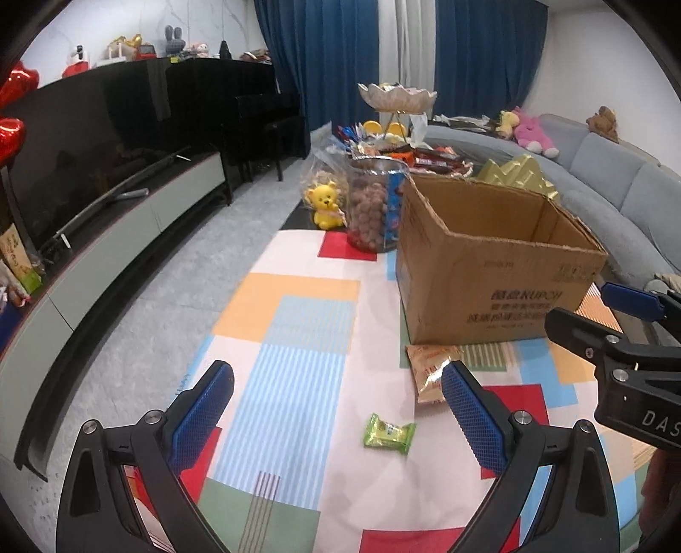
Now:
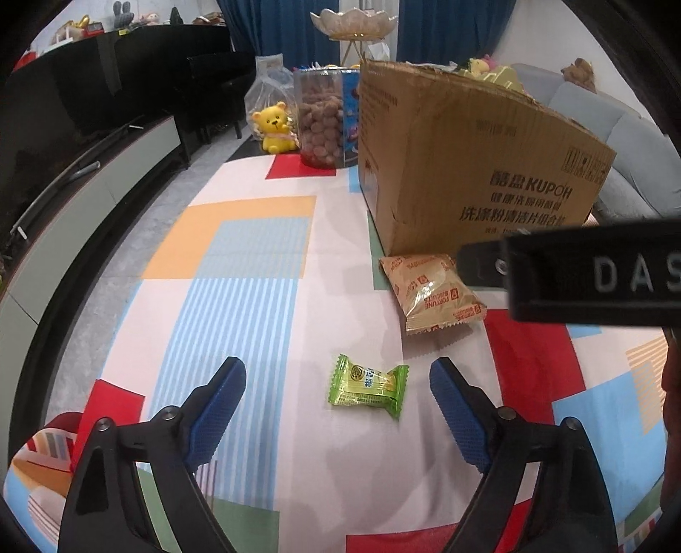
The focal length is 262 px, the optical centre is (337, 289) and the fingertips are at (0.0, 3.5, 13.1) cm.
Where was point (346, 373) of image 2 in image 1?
[375, 425]
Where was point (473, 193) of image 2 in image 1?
[478, 305]
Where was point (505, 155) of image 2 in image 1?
[504, 280]
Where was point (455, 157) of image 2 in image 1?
[466, 285]
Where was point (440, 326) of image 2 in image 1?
[440, 400]
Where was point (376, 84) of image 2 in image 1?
[417, 213]
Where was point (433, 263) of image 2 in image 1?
[442, 355]
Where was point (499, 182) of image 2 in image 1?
[498, 297]
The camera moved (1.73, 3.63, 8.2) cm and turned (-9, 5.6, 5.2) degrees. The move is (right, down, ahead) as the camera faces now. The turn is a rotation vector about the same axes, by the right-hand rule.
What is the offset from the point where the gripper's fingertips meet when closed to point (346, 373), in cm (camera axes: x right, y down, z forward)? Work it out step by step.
Same point in image 1: (375, 425)
Lens distortion: too large to triangulate
Depth by eye ≈ 15.0 cm
Right of the camera ≈ 0.5 cm
Down from the camera ≈ 5.0 cm
From the fingertips = (right, down, depth) − fingertips = (0.5, 5.0, 15.0) − (0.0, 3.5, 13.1) = (0.5, 1.5, 1.9) cm
Between the fingers? no
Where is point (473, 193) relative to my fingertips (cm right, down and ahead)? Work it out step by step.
Same point in image 1: (478, 305)
Lens distortion: too large to triangulate
Depth by eye ≈ 16.1 cm
Right of the camera ≈ 9.8 cm
Down from the camera ≈ -6.9 cm
From the fingertips = (right, down, depth) − fingertips = (9.8, -6.9, 16.1) − (0.0, 3.5, 13.1) = (9.8, -10.4, 3.0) cm
Between the fingers? no
